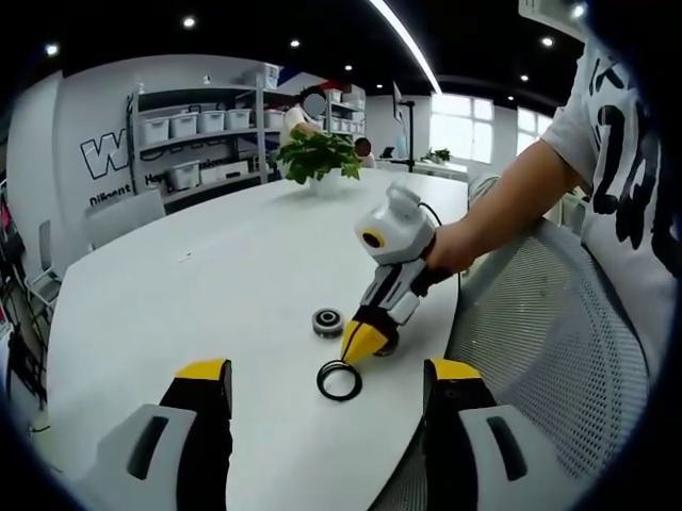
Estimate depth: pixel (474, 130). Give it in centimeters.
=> The depth is 382.5 centimeters.
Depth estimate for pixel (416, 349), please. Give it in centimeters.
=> Approximately 26.1 centimeters.
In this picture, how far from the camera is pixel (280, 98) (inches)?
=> The depth is 93.0 inches.
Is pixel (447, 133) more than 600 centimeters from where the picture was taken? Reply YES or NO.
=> NO
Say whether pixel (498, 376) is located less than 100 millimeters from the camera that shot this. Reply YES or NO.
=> NO
